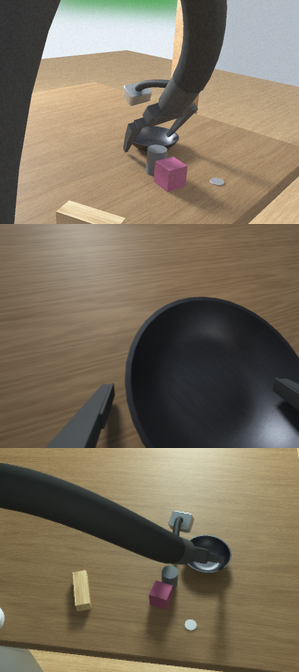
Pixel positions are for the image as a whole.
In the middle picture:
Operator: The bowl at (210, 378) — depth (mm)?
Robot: 117 millimetres.
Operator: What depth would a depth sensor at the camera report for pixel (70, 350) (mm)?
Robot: 116 millimetres.
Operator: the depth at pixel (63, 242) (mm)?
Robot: 158 millimetres.
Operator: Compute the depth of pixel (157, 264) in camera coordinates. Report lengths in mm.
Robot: 162 millimetres.
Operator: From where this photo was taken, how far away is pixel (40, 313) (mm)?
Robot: 124 millimetres.
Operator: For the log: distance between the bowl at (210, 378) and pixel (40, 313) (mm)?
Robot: 132 millimetres.
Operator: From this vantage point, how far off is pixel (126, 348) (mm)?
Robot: 122 millimetres.
